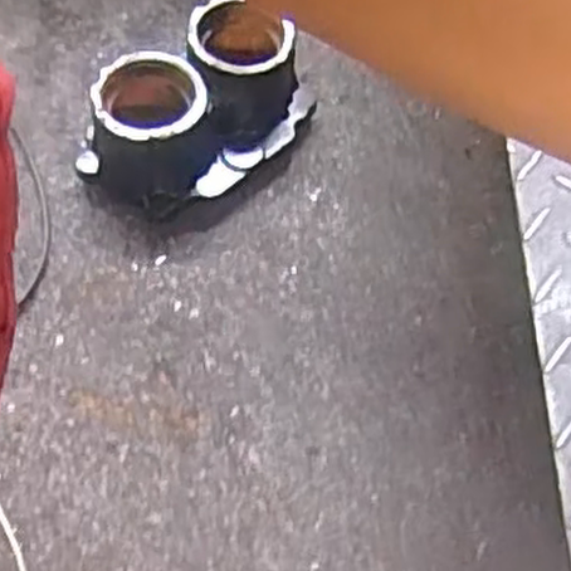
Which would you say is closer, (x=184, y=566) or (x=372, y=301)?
(x=184, y=566)

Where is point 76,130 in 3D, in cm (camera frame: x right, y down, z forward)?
(-18.3, -13.5, 86.9)

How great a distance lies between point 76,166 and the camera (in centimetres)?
83.7

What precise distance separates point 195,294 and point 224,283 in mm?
25

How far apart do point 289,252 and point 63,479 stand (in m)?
0.253

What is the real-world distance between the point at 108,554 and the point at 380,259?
315 millimetres

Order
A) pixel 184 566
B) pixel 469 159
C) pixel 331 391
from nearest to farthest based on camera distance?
1. pixel 184 566
2. pixel 331 391
3. pixel 469 159

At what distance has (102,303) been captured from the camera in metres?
0.783

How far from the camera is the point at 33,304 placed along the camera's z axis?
775 millimetres

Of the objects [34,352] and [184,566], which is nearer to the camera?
[184,566]

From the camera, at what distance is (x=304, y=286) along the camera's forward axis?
0.795m

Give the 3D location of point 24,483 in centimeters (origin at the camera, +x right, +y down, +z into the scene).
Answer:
(-18.6, 14.1, 70.5)

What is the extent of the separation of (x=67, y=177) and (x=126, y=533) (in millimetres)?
309

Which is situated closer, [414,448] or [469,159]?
[414,448]

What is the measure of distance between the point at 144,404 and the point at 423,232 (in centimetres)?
27.2

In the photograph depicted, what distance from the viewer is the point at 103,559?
0.681 meters

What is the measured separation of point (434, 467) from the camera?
28.61 inches

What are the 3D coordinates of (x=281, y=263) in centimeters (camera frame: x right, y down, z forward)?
(-0.3, -1.8, 80.4)

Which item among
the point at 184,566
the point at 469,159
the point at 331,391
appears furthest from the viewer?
the point at 469,159

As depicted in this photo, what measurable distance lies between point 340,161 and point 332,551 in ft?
1.129

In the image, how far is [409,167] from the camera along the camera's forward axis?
2.830ft

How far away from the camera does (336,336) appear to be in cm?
78.0

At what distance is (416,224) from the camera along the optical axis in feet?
2.720
